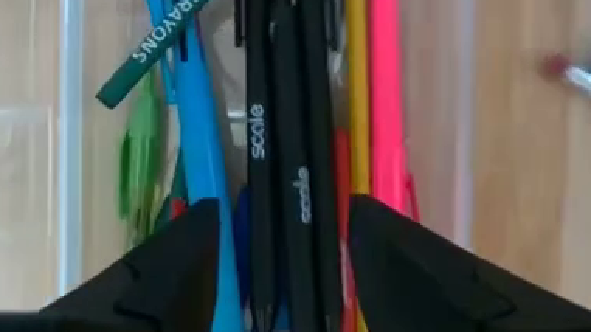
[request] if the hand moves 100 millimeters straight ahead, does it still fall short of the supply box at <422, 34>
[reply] nope
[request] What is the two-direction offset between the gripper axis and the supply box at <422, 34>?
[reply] right: 55 millimeters; up: 27 millimeters
